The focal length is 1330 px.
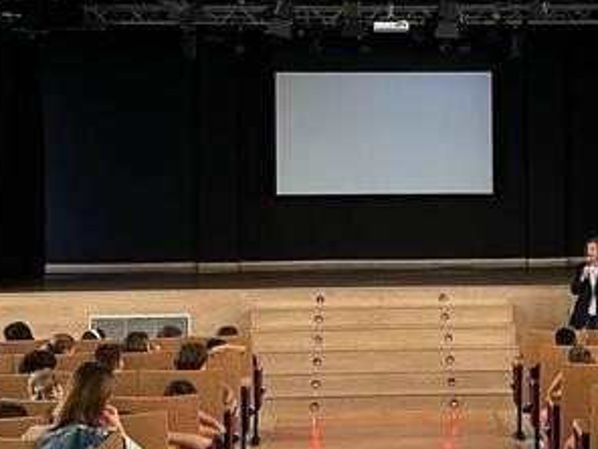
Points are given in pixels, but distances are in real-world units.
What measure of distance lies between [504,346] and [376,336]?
4.32 feet

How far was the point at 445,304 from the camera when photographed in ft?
46.6

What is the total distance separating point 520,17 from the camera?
1760 cm

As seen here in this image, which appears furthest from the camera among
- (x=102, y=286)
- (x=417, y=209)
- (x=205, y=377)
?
(x=417, y=209)

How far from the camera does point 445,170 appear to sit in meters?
19.1

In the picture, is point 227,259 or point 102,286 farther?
point 227,259

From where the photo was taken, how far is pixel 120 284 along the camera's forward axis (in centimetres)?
1715

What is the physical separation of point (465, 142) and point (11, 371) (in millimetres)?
11267

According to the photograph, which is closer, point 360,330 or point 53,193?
point 360,330

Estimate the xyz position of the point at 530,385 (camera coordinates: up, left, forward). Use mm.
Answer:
(-1182, -1699, 9721)

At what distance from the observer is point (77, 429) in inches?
199

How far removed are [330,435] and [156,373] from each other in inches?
132

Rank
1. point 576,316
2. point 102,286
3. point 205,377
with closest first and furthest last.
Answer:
1. point 205,377
2. point 576,316
3. point 102,286

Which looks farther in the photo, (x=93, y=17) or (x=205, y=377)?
(x=93, y=17)

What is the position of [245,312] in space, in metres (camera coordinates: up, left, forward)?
(-0.93, 0.55, 14.30)

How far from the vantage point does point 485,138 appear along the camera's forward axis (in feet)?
62.6

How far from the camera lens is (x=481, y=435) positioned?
1054 centimetres

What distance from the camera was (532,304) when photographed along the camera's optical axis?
563 inches

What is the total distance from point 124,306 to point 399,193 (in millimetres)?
5954

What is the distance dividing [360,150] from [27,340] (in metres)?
9.34

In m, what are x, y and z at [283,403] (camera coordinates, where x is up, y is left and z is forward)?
(-1.69, 0.13, 12.73)

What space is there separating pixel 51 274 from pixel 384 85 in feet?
18.1

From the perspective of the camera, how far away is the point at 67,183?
20110mm
